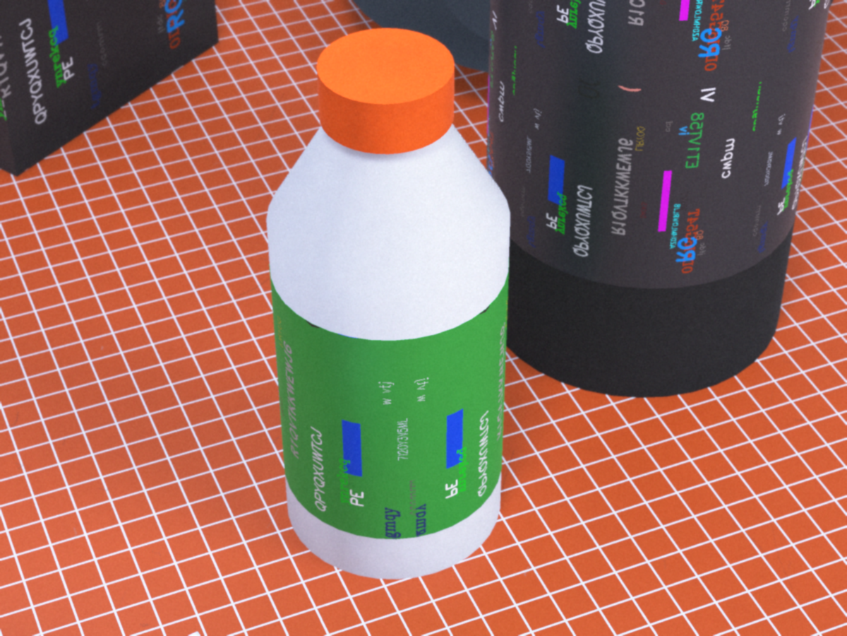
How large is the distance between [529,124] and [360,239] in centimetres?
9.0

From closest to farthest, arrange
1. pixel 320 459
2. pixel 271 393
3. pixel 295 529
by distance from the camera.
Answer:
pixel 320 459 < pixel 295 529 < pixel 271 393

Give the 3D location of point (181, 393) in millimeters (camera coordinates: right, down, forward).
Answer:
(-68, 21, 524)

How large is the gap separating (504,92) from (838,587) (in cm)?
15.3

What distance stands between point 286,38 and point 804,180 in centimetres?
19.2

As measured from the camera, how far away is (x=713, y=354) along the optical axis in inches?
20.38

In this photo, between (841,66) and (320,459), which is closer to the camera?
(320,459)

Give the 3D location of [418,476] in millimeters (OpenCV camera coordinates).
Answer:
(-1, 38, 449)

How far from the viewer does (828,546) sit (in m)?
0.48

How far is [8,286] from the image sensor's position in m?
0.56

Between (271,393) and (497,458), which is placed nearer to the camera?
(497,458)

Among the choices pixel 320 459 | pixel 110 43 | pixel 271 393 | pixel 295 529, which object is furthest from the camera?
pixel 110 43

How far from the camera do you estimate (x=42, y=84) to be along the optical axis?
59.4 cm

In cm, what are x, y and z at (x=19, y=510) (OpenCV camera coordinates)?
(-10.7, 5.1, 49.0)

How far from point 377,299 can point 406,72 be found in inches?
1.98

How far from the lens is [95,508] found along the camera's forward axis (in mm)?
491

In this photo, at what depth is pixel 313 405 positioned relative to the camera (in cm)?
44.2

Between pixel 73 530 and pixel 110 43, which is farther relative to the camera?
pixel 110 43

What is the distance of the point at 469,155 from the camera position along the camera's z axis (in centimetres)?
42.1

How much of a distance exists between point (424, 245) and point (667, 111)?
0.09 meters

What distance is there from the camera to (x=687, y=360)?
515 mm

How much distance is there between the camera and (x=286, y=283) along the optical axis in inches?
16.70

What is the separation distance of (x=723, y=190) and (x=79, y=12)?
0.754ft
